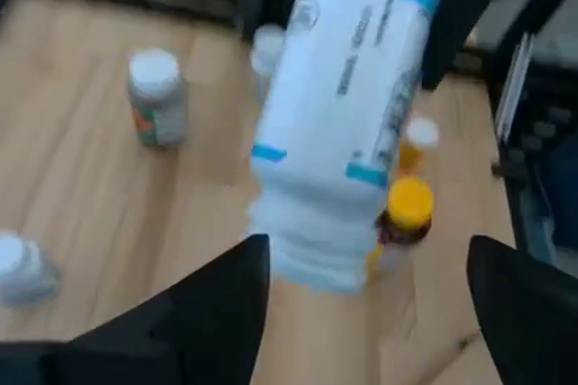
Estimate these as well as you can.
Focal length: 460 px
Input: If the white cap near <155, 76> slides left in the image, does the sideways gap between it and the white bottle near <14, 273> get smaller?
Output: Yes
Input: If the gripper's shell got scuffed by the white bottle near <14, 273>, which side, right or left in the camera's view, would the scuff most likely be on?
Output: Left
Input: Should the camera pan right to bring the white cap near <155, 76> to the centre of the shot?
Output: No
